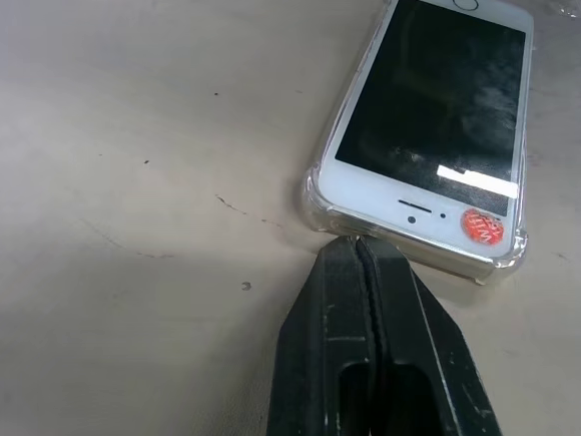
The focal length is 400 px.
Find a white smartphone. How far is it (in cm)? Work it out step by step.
Pixel: (440, 124)
Endpoints: (344, 94), (525, 154)
Apparent span = sqrt((525 - 344)^2 + (154 - 94)^2) = 191 px
True span: about 5.8 cm
Depth = focal length * true span / apparent span = 400 * 5.8 / 191 = 12.1 cm
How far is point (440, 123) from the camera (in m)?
0.121
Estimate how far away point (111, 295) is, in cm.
9.4
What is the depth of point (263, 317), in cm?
9.5
